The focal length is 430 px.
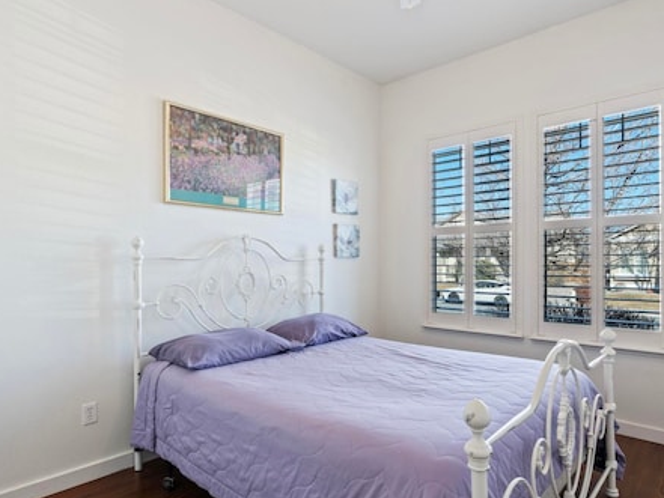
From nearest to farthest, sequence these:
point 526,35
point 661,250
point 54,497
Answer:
point 54,497
point 661,250
point 526,35

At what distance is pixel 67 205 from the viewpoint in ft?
7.49

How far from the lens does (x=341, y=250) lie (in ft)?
12.2

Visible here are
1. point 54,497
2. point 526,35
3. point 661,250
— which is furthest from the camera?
point 526,35

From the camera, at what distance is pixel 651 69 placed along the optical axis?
8.82 feet

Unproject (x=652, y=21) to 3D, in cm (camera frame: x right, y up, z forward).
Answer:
(202, 143, 270)

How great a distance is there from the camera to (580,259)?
291cm

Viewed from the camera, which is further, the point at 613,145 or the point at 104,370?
the point at 613,145

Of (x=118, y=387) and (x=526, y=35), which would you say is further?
(x=526, y=35)

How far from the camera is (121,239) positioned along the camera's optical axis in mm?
2470

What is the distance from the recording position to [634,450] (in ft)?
8.14

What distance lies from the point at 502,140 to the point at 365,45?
1299 millimetres

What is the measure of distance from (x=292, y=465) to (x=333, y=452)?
0.19 metres

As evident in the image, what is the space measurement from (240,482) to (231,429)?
0.20 metres

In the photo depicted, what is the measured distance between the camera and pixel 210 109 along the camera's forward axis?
9.47 feet

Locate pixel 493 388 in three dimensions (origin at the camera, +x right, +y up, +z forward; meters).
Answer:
(0.71, -0.61, 1.82)

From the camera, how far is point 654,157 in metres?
2.66

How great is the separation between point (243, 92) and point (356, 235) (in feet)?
4.88

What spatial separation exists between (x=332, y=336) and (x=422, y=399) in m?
1.26

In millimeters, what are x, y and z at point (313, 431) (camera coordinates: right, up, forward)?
(-60, -633, 1472)

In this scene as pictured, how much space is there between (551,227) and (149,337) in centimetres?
277

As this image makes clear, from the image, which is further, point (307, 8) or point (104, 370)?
point (307, 8)

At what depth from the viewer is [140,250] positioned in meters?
2.47
